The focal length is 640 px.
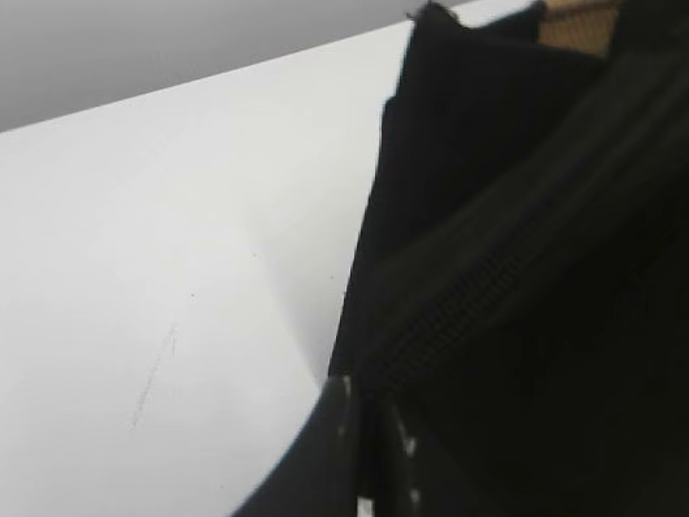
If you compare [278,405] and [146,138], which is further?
[146,138]

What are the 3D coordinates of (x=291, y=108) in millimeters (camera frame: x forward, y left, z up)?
(462, 38, 108)

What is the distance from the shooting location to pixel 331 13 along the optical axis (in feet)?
2.045

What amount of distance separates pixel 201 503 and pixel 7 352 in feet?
0.440

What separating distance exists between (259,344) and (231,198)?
0.370 feet

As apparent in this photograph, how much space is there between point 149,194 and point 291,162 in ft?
0.302

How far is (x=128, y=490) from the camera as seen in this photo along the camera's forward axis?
277 millimetres

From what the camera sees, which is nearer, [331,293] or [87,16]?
[331,293]

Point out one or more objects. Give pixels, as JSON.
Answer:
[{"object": "bag", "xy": [563, 288]}]

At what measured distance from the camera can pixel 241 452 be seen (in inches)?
11.33

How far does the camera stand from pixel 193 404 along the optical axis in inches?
12.00

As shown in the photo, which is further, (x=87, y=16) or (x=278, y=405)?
(x=87, y=16)

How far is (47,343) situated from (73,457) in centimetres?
6.9

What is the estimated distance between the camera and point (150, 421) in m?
0.299

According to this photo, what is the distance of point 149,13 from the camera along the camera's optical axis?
0.548 m

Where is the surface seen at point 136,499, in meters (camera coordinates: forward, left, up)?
(0.274, 0.088, -0.102)

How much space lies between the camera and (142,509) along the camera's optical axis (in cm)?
27.1

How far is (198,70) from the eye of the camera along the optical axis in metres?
0.603
